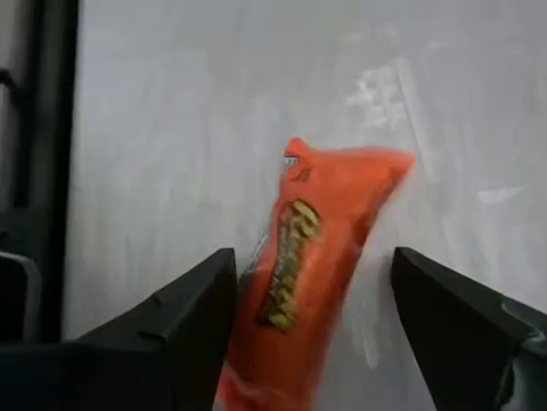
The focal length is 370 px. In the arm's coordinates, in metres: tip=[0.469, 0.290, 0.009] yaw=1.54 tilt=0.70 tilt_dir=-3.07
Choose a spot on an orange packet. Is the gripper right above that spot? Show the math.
Orange packet: pixel (304, 274)
Where the gripper would land: (322, 268)
Error right in the picture ≈ -0.004 m
Error up in the picture ≈ -0.004 m
Picture right, in the arm's axes = (cos(yaw), sin(yaw)) = (cos(1.54), sin(1.54)) = (0.031, 1.000)
Picture up, in the arm's axes = (-sin(yaw), cos(yaw)) = (-1.000, 0.031)
Move = error right × picture right + error up × picture up = -0.004 × (0.031, 1.000) + (-0.004) × (-1.000, 0.031) = (0.004, -0.004) m
Target = tip + move = (0.469, 0.290) + (0.004, -0.004) = (0.473, 0.286) m
Distance to move = √(0.004² + (-0.004)²) = 0.006 m
Lined up (within 0.02 m)? 0.006 < 0.02, so yes
